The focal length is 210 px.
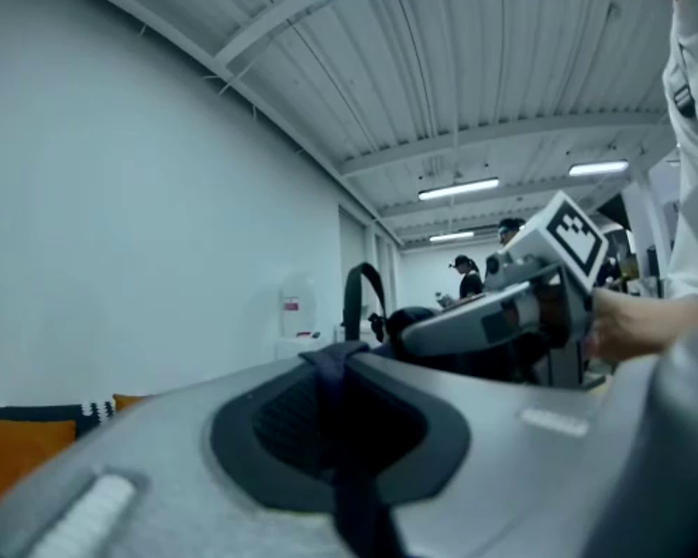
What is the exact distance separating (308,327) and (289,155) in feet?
6.503

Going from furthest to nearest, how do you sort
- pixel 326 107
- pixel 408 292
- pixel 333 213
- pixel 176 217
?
1. pixel 408 292
2. pixel 333 213
3. pixel 326 107
4. pixel 176 217

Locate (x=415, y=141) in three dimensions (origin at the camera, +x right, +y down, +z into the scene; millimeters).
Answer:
(946, -1819, 2491)

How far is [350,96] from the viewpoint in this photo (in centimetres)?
176.6

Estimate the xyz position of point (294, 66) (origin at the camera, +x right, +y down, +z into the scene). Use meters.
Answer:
(-0.443, -1.922, 1.327)

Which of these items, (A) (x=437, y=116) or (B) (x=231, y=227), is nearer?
(B) (x=231, y=227)

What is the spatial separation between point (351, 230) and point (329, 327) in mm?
2102

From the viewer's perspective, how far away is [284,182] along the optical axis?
2100mm

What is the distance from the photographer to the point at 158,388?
904 millimetres

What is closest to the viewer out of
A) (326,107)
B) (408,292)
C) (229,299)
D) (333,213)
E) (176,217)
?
(176,217)

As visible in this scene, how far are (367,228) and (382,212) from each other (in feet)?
1.600

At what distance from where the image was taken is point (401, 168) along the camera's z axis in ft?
10.157

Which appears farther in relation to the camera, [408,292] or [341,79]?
[408,292]

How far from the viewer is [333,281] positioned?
2881 mm

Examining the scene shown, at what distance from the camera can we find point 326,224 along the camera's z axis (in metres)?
2.837

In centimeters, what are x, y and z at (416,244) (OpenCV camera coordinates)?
(167.7, -82.6, 514.9)

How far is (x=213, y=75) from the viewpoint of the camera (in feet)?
3.818

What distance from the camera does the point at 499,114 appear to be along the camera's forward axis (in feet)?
6.327

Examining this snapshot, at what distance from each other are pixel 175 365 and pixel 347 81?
2.771 meters

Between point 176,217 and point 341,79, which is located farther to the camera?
point 341,79

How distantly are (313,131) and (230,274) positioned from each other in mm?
2040

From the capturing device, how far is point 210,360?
4.123 feet

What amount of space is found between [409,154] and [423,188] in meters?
1.327
